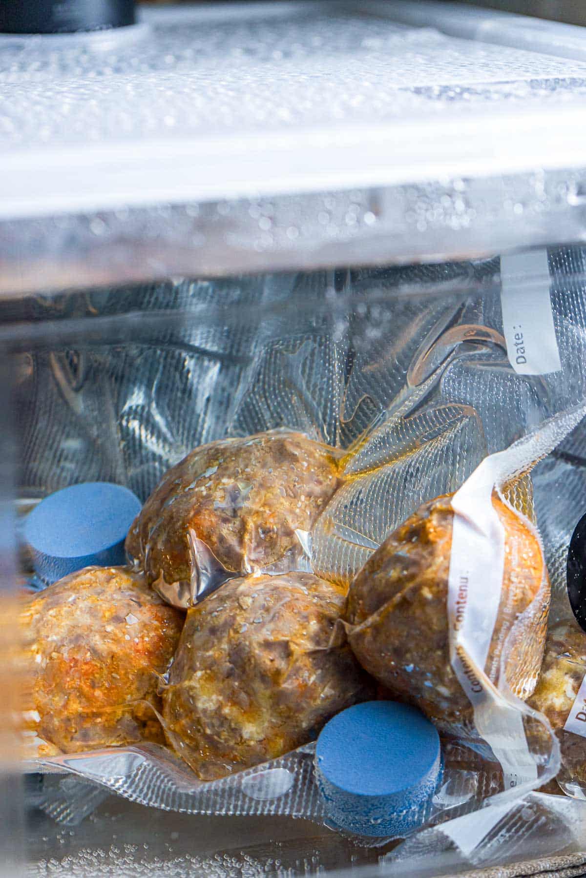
Query: I'd like the distance from the camera to the white label strip on bag near (482, 615).
Result: 375 mm
Query: How far off is the meatball near (421, 612) from whoever took this picture?
Result: 375 mm
Query: Find the depth of the blue circular weight near (379, 768).
Result: 384 mm
